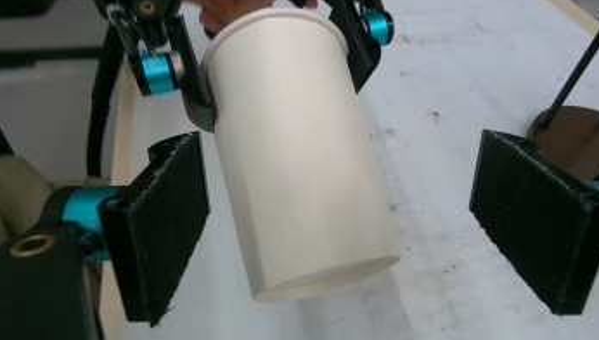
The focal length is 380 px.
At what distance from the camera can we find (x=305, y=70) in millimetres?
143

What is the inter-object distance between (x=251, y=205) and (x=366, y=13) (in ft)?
0.323

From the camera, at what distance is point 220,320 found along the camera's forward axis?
0.216 meters

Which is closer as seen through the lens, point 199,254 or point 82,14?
point 199,254

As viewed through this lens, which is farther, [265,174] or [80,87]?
[80,87]

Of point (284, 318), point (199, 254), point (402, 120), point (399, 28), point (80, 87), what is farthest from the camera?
point (80, 87)

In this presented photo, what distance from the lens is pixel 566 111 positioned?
323 millimetres

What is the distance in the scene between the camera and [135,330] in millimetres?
211

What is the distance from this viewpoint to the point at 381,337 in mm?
211

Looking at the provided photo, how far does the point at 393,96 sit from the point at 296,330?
22.5 cm

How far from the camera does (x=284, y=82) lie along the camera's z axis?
14.0 cm

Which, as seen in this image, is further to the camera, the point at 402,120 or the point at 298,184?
the point at 402,120

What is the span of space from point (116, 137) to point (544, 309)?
32.4 cm

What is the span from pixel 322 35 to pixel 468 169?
7.62 inches

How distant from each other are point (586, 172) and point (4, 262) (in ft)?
1.136

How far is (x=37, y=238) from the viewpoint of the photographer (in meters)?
0.069

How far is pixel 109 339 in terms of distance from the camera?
208 millimetres

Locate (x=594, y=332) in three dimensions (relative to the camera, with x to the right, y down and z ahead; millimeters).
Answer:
(175, 96, 216)

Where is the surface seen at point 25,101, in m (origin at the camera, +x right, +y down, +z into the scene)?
(-0.917, -0.229, 1.277)

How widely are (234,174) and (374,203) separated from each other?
53 mm

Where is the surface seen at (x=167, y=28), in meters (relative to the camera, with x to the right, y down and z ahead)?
(-0.049, -0.052, 0.141)

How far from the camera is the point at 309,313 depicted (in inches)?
8.62

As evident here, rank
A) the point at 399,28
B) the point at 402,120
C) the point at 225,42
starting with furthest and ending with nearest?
the point at 399,28, the point at 402,120, the point at 225,42
